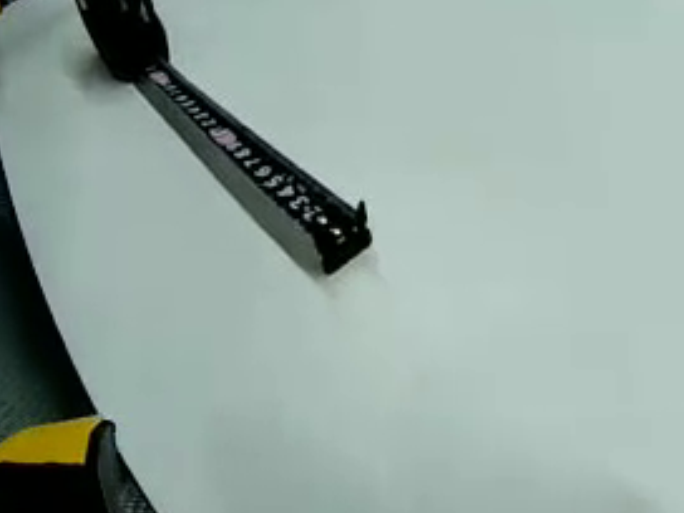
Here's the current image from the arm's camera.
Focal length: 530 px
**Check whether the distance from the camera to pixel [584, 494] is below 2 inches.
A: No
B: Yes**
A

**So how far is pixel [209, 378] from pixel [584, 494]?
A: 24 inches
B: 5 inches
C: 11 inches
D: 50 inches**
B

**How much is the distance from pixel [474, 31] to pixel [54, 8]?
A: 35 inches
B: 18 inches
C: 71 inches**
B

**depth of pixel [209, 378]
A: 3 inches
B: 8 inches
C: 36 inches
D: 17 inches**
B

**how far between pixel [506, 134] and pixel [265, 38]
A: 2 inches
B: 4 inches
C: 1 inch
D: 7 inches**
D

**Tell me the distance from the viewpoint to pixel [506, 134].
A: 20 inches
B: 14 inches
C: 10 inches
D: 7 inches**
C

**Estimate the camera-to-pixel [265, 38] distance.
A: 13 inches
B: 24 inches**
A

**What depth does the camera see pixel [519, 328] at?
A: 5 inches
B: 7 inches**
B

